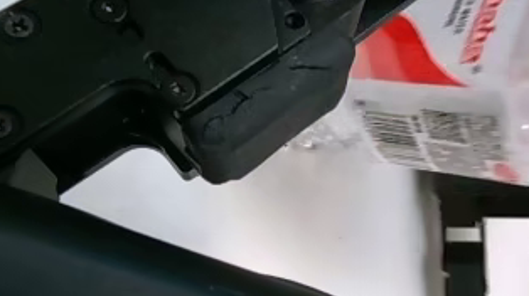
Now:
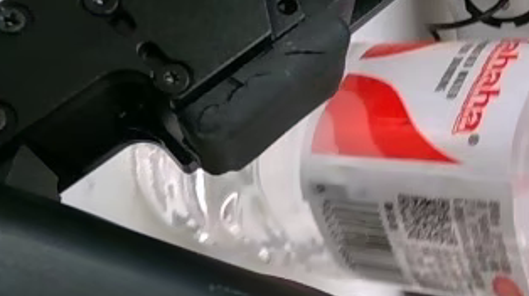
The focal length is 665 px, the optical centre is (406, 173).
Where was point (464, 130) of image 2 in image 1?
[469, 61]
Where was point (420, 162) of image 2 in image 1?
[436, 85]
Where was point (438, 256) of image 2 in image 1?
[453, 150]
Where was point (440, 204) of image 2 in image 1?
[453, 116]
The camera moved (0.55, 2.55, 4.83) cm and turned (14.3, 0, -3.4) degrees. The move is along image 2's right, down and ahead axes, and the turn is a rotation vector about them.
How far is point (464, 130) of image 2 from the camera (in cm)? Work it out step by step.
Match in image 1: (469, 61)
Lens distortion: small
Without the rotation = (469, 61) rotated by (-14.3, 0, 3.4) degrees = (470, 232)
Shift in y = 232 - 130 = 102 px
Pixels from centre = 232 - 173 = 59 px
Depth = (focal length * move down - pixels from centre * move ahead) / shift = (665 * 2.55 - 59 * 4.83) / 102 = (1695.75 - 284.97) / 102 = 1410.78 / 102 = 13.8 cm
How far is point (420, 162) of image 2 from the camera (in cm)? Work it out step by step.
Match in image 1: (436, 85)
Lens distortion: small
Without the rotation = (436, 85) rotated by (-14.3, 0, 3.4) degrees = (436, 254)
Shift in y = 254 - 162 = 92 px
Pixels from centre = 254 - 173 = 81 px
Depth = (focal length * move down - pixels from centre * move ahead) / shift = (665 * 2.55 - 81 * 4.83) / 92 = (1695.75 - 391.23) / 92 = 1304.52 / 92 = 14.2 cm
